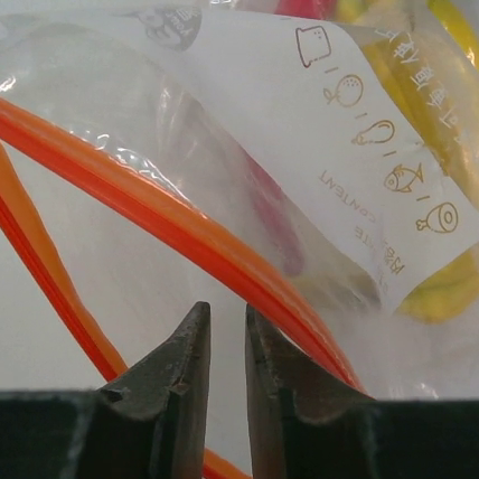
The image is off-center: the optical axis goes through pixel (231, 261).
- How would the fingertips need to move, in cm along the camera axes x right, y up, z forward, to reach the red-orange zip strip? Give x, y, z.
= (-0.2, 2.0, -4.5)
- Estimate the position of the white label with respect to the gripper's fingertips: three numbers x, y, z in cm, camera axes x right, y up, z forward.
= (1.7, 6.6, -3.0)
